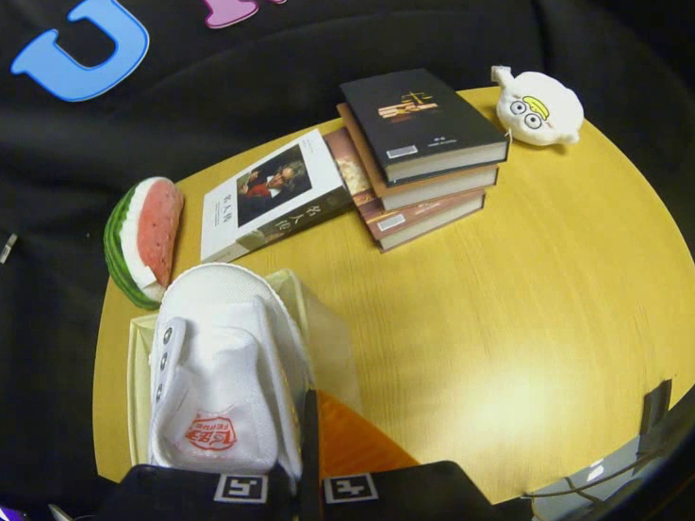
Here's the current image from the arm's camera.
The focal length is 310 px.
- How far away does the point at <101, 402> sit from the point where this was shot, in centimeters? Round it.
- 48 centimeters
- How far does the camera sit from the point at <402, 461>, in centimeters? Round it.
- 8 centimeters
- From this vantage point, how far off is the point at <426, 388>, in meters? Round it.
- 0.32 meters
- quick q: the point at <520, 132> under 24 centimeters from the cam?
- no
